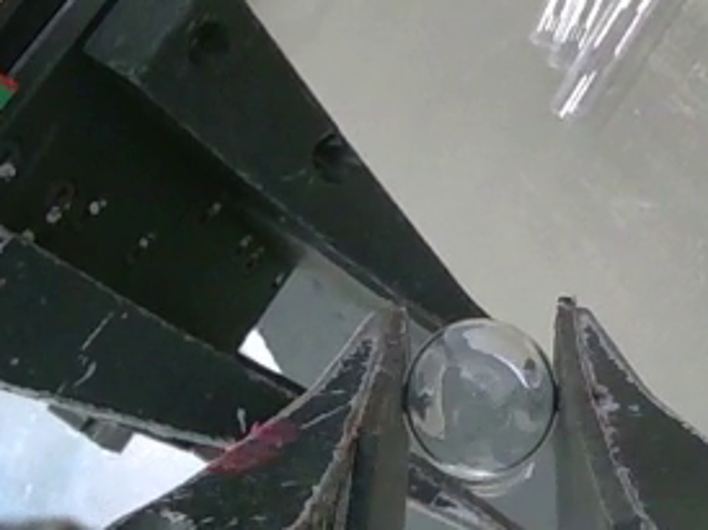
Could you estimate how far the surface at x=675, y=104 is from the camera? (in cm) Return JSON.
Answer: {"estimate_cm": 40.7}
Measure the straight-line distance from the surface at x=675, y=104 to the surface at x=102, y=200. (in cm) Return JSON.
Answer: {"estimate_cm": 29.7}
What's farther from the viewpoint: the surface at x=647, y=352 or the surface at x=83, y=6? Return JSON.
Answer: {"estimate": "surface at x=647, y=352"}
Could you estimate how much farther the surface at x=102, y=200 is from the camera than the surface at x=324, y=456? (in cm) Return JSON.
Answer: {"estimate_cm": 8.1}
